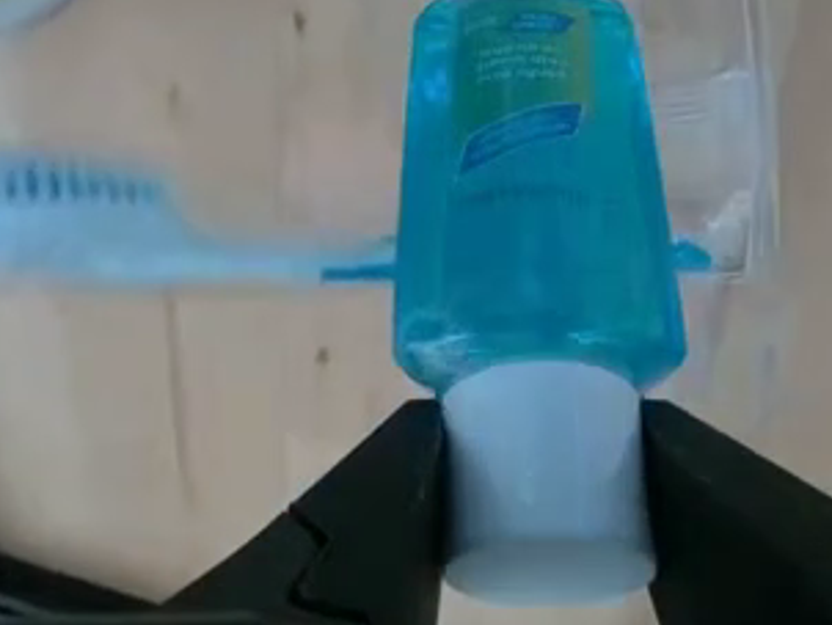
Find the true width of the white cap. Tell me briefly. -> 2.0 centimetres
Camera-to-white cap range? Tell me briefly. -> About 8.7 centimetres from the camera.
